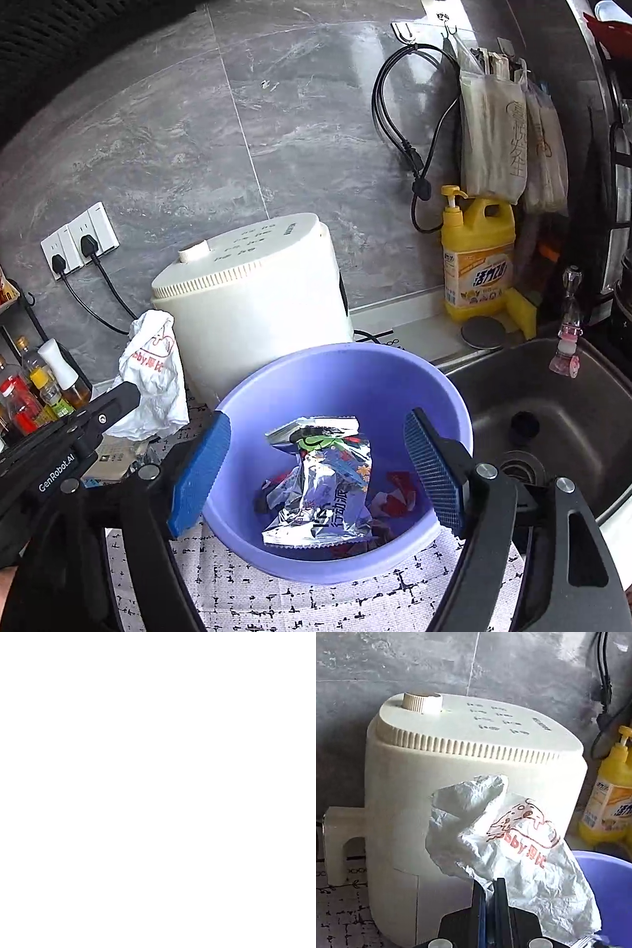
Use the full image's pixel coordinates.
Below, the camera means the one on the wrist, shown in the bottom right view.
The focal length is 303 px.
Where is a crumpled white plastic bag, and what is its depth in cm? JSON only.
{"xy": [511, 851], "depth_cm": 12.9}
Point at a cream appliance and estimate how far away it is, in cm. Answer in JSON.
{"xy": [409, 816], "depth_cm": 22.5}
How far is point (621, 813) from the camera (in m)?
0.556
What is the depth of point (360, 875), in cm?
41.1
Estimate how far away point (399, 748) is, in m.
0.203
